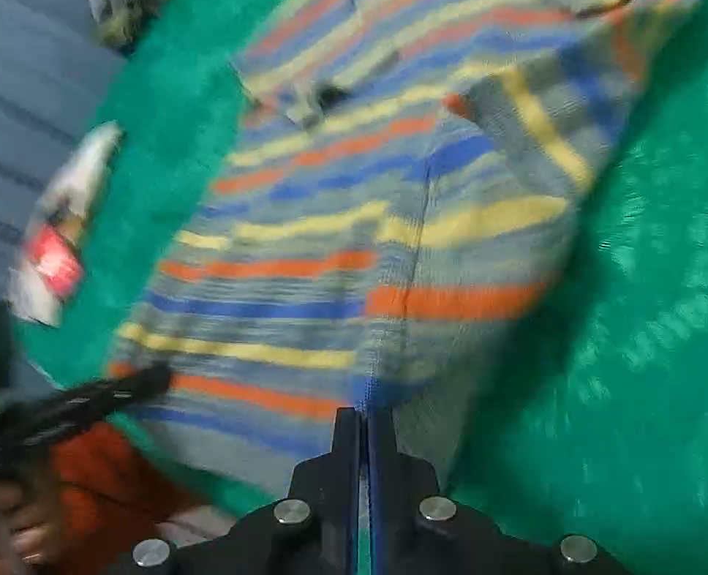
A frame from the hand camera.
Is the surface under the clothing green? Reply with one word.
Yes
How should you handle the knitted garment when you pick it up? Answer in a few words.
Grip gently, avoid snagging the knit
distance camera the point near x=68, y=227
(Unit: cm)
68.7 centimeters.
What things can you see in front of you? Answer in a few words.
Striped knit garment, green surface, black grippers, blurry white-and-red item
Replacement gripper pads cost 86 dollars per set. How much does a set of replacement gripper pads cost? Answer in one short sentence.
A set of replacement gripper pads costs 86 dollars.
